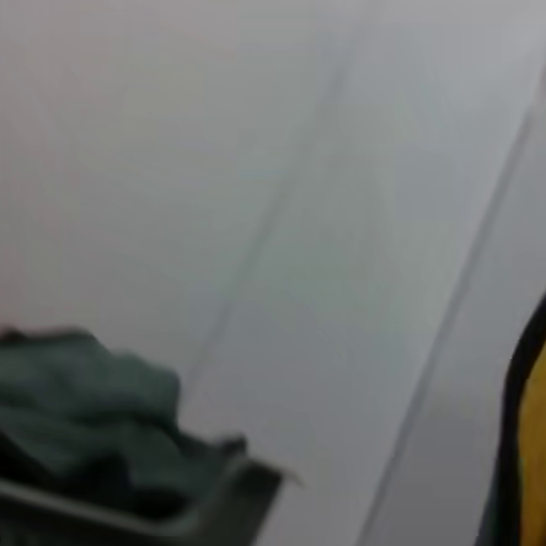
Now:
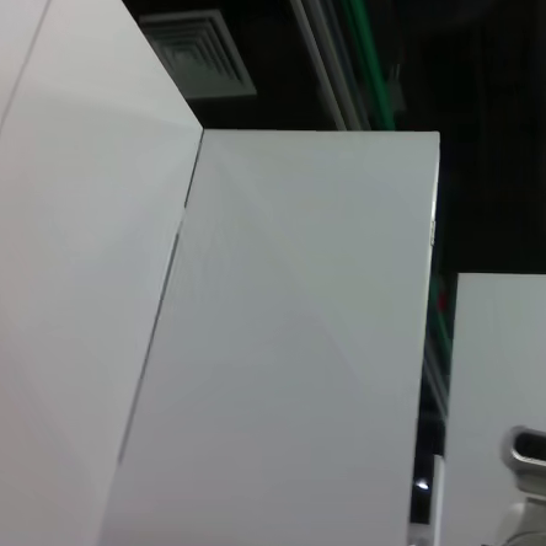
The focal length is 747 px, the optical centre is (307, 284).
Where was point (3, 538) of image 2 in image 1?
[339, 363]
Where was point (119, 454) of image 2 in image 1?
[444, 319]
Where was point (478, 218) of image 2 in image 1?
out of view
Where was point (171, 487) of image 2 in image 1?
[495, 361]
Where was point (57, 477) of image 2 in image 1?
[390, 322]
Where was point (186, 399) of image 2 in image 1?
[520, 276]
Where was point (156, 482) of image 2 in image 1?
[479, 353]
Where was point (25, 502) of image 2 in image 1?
[361, 335]
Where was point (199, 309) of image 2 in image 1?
out of view
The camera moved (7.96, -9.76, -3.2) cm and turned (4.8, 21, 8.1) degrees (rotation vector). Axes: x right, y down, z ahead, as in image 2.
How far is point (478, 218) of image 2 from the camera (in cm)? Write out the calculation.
In image 1: out of view, so can't triangulate
Estimated depth ≈ 523.1 cm
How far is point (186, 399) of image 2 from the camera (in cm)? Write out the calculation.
In image 1: (520, 276)
Lens distortion: small
Corrected for the turn = (520, 276) rotated by (-4.8, -21, -8.1) degrees = (243, 329)
Parallax in y = 329 − 399 = -70 px
Pixels from centre = 329 − 284 = 45 px
Depth = (focal length × move down − pixels from centre × move ahead) ÷ parallax = (747 × (-9.76) − 45 × (-3.2)) ÷ (-70) = (-7290.72 − (-144)) ÷ (-70) = -7146.72 ÷ (-70) = 102.1 cm
